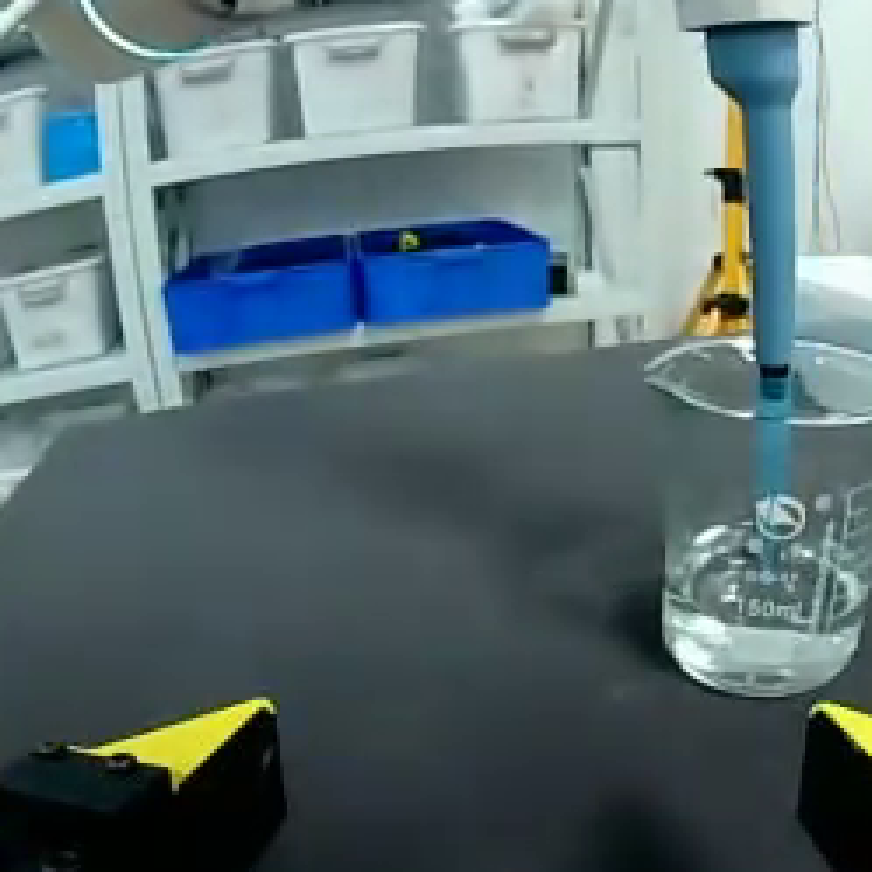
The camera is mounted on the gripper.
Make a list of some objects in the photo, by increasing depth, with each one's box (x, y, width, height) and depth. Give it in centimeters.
blue storage bin: [42, 109, 60, 73]; 127.0 cm
white storage bin: [154, 39, 123, 119]; 132.9 cm
white storage bin: [284, 21, 140, 116]; 137.9 cm
blue storage bin: [165, 235, 192, 119]; 143.8 cm
white storage bin: [452, 18, 133, 105]; 143.8 cm
blue storage bin: [357, 221, 193, 105]; 151.5 cm

